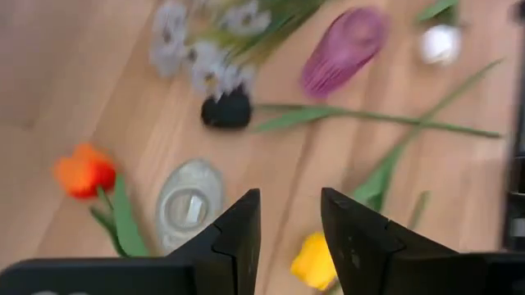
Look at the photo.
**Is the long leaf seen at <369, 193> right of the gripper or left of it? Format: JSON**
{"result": "right"}

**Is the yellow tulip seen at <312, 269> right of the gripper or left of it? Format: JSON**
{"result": "right"}

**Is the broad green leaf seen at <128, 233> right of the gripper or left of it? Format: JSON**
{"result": "left"}

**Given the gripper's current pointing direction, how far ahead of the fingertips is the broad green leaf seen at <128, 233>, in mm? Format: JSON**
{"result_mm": 81}

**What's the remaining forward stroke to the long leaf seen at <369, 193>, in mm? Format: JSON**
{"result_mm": 136}

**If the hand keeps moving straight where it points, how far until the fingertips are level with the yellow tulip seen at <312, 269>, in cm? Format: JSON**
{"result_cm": 7}

